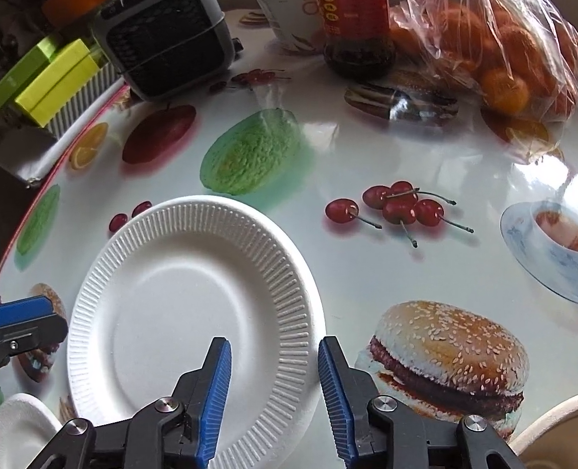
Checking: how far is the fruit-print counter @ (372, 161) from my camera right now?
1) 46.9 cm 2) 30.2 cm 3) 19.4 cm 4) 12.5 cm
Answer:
3
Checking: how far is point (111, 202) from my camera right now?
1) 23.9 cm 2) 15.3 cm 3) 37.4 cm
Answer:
1
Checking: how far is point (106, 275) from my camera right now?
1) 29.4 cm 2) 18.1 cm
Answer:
2
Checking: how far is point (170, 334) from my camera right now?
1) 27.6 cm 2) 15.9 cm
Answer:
2
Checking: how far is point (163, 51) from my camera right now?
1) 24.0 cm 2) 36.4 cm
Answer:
1
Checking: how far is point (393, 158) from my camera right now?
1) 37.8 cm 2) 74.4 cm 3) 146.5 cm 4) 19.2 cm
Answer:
4
